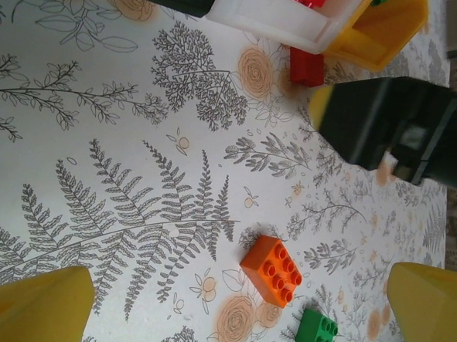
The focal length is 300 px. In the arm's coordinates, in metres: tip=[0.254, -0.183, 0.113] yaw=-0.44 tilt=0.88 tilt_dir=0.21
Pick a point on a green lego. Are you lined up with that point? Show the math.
Green lego: at (316, 331)
Going straight down, the gripper lands at: (115, 236)
Error right in the picture: about 0.174 m
Error up in the picture: about -0.108 m
Picture right, in the arm's axes = (cos(yaw), sin(yaw)) = (cos(-0.44), sin(-0.44)) = (0.905, -0.426)
Picture up, in the arm's axes = (-sin(yaw), cos(yaw)) = (0.426, 0.905)
Move = error right * picture right + error up * picture up = 0.174 * (0.905, -0.426) + (-0.108) * (0.426, 0.905) = (0.111, -0.172) m
New position = tip + move = (0.254, -0.183) + (0.111, -0.172) = (0.365, -0.355) m
Length of the move = sqrt(0.111^2 + (-0.172)^2) = 0.205 m
Lined up (within 0.02 m)? 0.205 >= 0.02, so no
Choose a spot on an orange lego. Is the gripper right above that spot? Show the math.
Orange lego: at (274, 270)
Going straight down, the gripper lands at: (115, 236)
Error right in the picture: about 0.110 m
Error up in the picture: about -0.038 m
Picture right, in the arm's axes = (cos(yaw), sin(yaw)) = (cos(-0.44), sin(-0.44)) = (0.905, -0.426)
Picture up, in the arm's axes = (-sin(yaw), cos(yaw)) = (0.426, 0.905)
Move = error right * picture right + error up * picture up = 0.110 * (0.905, -0.426) + (-0.038) * (0.426, 0.905) = (0.083, -0.081) m
New position = tip + move = (0.254, -0.183) + (0.083, -0.081) = (0.337, -0.264) m
Length of the move = sqrt(0.083^2 + (-0.081)^2) = 0.116 m
Lined up (within 0.02 m)? 0.116 >= 0.02, so no
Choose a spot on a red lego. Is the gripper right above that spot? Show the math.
Red lego: at (306, 66)
Going straight down, the gripper lands at: (115, 236)
Error right in the picture: about 0.161 m
Error up in the picture: about 0.129 m
Picture right, in the arm's axes = (cos(yaw), sin(yaw)) = (cos(-0.44), sin(-0.44)) = (0.905, -0.426)
Picture up, in the arm's axes = (-sin(yaw), cos(yaw)) = (0.426, 0.905)
Move = error right * picture right + error up * picture up = 0.161 * (0.905, -0.426) + 0.129 * (0.426, 0.905) = (0.201, 0.048) m
New position = tip + move = (0.254, -0.183) + (0.201, 0.048) = (0.455, -0.135) m
Length of the move = sqrt(0.201^2 + 0.048^2) = 0.207 m
Lined up (within 0.02 m)? 0.207 >= 0.02, so no
